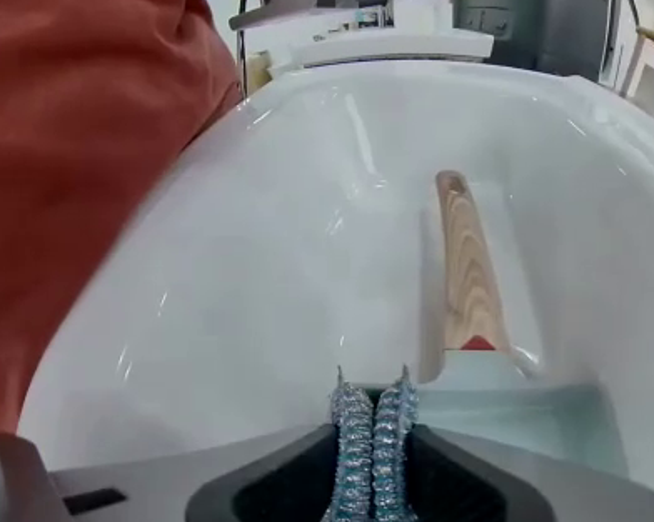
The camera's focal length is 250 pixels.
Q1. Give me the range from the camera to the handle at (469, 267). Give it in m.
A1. 0.128 m

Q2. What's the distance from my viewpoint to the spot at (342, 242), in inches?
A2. 8.7 in

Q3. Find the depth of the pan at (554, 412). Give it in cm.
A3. 9.2 cm

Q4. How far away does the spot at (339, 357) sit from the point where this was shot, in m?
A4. 0.163 m

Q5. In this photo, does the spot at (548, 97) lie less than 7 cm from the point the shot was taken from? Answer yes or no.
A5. No

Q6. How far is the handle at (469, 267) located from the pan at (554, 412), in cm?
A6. 10.6 cm

